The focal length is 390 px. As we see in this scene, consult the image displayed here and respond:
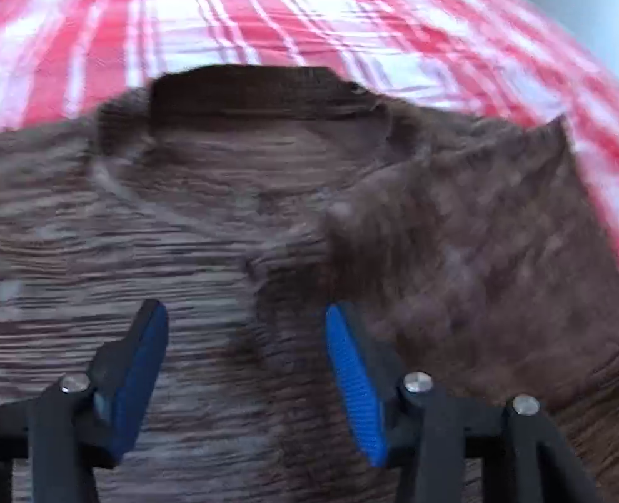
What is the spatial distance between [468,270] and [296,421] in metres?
0.10

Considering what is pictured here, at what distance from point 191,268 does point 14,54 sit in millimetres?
277

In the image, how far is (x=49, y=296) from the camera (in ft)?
0.42

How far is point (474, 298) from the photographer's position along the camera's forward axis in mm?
161

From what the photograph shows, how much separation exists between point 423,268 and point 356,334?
72 mm

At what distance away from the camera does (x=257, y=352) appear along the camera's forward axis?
0.446 feet

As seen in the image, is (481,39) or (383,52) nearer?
(383,52)

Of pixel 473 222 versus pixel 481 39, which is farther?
pixel 481 39

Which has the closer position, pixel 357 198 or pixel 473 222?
pixel 357 198

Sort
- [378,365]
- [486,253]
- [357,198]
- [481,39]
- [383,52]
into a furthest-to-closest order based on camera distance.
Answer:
[481,39], [383,52], [486,253], [357,198], [378,365]

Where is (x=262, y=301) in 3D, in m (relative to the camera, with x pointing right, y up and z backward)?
(-0.016, -0.018, -0.133)

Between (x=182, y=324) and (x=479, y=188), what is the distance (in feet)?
0.56

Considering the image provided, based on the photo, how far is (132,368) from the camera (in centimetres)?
8.0

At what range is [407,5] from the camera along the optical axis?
40.5 cm

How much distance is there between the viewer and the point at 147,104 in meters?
0.17

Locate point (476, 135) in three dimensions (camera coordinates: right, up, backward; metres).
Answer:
(0.113, 0.073, -0.228)

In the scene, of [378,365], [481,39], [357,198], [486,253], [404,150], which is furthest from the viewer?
[481,39]

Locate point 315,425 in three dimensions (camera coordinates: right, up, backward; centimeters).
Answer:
(0.4, -6.0, -12.3)

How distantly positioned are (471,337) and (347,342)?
0.259 feet

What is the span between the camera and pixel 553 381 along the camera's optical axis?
0.14m

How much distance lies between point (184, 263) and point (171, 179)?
0.05 metres

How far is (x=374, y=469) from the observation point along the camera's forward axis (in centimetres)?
12.0

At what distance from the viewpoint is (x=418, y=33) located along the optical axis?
0.34 m
